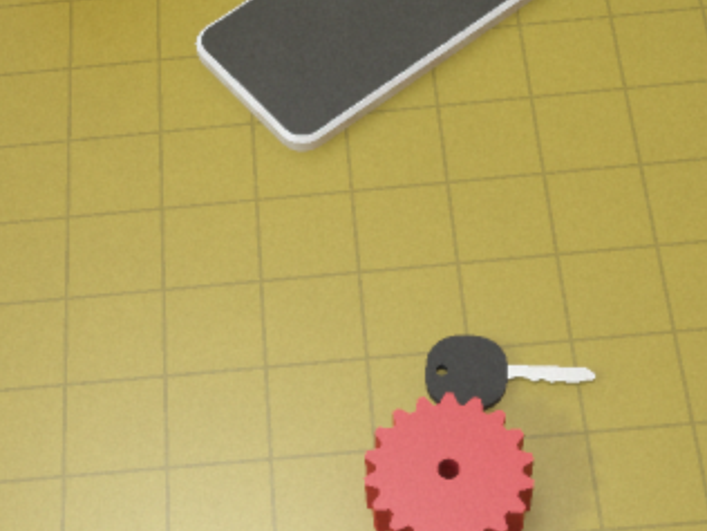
Question: Which sits further from the lens, the phone at 388,3 or the key at 486,370?
Answer: the phone

Question: How much further away from here is the spot at pixel 462,39 than the spot at pixel 191,476?
Answer: 83 millimetres

Question: Distance between the gear at 448,482 and the phone at 388,3 please
Answer: 204 millimetres

